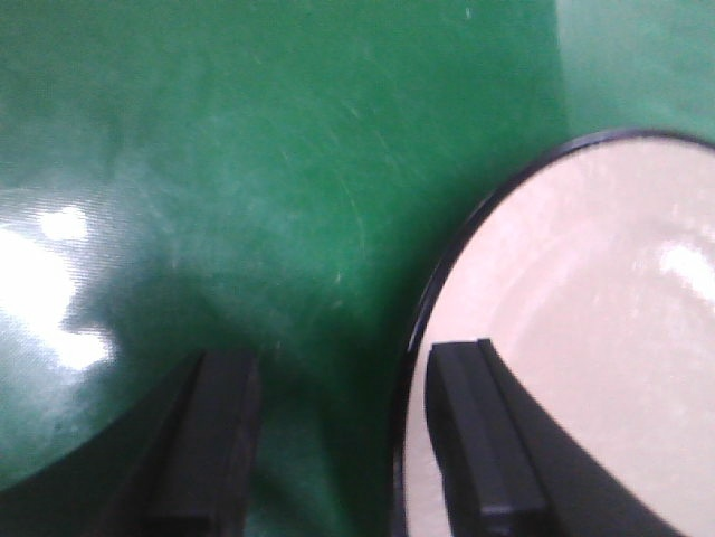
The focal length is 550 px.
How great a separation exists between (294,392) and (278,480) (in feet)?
0.08

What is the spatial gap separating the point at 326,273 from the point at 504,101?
11.0cm

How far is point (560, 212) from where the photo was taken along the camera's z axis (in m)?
0.19

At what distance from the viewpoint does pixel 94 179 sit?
0.552 ft

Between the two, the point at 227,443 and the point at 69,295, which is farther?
the point at 69,295

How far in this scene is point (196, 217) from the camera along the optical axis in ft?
0.58

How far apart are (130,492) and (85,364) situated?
0.10m

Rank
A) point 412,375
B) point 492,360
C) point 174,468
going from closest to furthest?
point 174,468
point 492,360
point 412,375

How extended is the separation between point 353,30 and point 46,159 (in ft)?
0.39

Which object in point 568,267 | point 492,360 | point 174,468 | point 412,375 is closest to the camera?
point 174,468

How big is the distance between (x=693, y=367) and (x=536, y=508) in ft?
0.58

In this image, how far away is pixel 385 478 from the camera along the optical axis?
16.9 cm

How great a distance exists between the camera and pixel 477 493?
72mm

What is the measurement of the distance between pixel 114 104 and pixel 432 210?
11.1 centimetres

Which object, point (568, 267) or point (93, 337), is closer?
point (93, 337)

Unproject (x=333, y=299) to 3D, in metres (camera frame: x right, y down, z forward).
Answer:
(-0.005, 0.017, 0.180)

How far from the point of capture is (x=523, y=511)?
0.222ft

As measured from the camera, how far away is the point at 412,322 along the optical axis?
159 mm

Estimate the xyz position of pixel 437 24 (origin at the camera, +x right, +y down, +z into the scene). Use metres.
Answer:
(0.036, -0.092, 0.226)

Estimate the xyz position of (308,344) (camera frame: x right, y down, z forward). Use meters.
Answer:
(-0.012, 0.030, 0.174)

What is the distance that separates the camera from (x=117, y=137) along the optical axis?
173 millimetres

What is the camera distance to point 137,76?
17.7cm

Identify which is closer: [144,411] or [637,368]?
[144,411]
